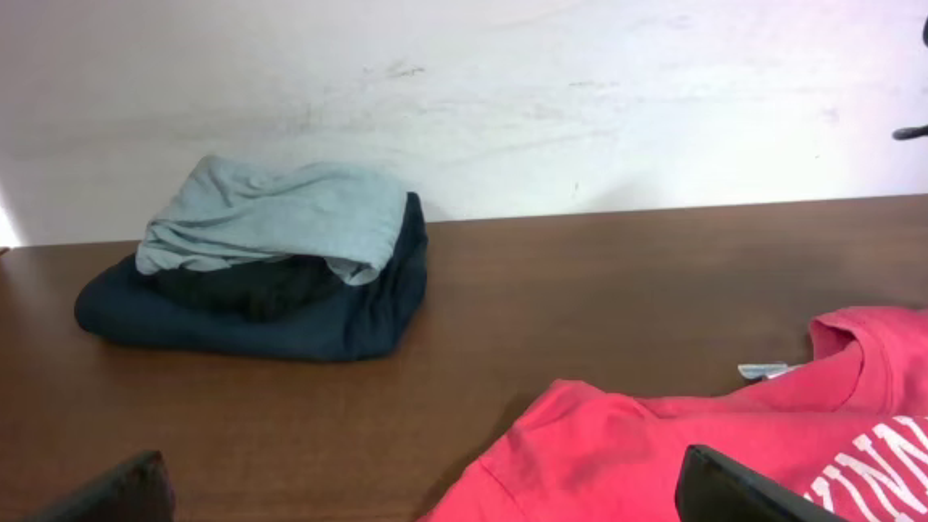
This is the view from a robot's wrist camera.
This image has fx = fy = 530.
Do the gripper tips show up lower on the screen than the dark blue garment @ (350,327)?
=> yes
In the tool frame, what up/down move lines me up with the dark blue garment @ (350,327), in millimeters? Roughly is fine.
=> 129 mm down
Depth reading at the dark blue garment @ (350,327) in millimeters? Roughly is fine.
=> approximately 399 mm
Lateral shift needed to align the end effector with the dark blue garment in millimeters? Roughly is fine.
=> 59 mm to the left
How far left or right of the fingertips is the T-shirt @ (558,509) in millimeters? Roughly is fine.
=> 67 mm to the right
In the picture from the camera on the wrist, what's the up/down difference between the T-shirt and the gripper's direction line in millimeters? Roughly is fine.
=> 145 mm down
